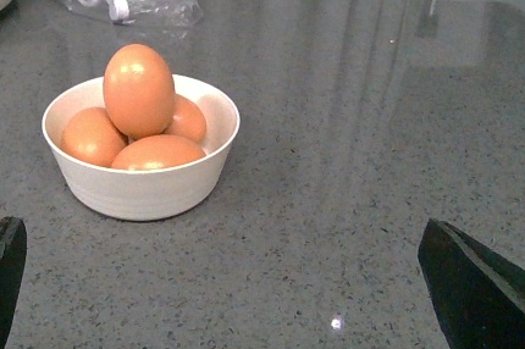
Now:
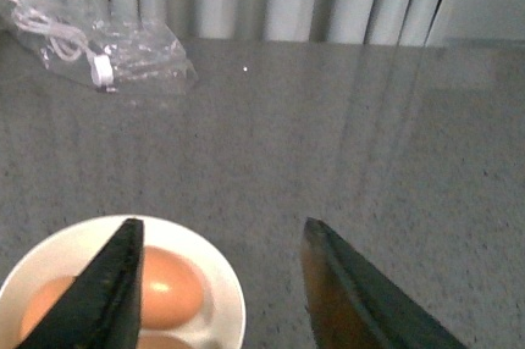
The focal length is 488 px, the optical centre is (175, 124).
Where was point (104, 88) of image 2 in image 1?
[120, 21]
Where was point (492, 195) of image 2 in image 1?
[454, 89]
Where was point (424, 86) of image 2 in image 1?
[403, 24]
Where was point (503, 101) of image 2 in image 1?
[473, 34]
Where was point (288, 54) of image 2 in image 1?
[284, 3]
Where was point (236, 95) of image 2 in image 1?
[236, 29]
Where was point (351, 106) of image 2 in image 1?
[337, 36]
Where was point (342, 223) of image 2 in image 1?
[324, 103]
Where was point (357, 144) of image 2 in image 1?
[340, 59]
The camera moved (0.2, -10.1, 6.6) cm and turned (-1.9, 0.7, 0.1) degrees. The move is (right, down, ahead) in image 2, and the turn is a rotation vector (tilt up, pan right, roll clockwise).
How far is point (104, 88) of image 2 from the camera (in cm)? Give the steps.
Same point in image 1: (120, 21)
Lens distortion: small
Corrected for the turn = (120, 21) rotated by (1.9, -0.7, -0.1) degrees = (113, 4)
Shift in y = 4 - 88 = -84 px
Pixels from centre = 4 - 124 = -120 px
Depth = (focal length · move down - pixels from centre · move ahead) / shift = (488 · (-10.1) - (-120) · 6.6) / (-84) = (-4928.8 - (-792)) / (-84) = -4136.8 / (-84) = 49.2 cm
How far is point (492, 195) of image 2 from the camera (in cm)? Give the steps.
Same point in image 1: (454, 89)
Lens distortion: small
Corrected for the turn = (454, 89) rotated by (1.9, -0.7, -0.1) degrees = (447, 73)
Shift in y = 73 - 195 = -122 px
Pixels from centre = 73 - 124 = -51 px
Depth = (focal length · move down - pixels from centre · move ahead) / shift = (488 · (-10.1) - (-51) · 6.6) / (-122) = (-4928.8 - (-336.6)) / (-122) = -4592.2 / (-122) = 37.6 cm
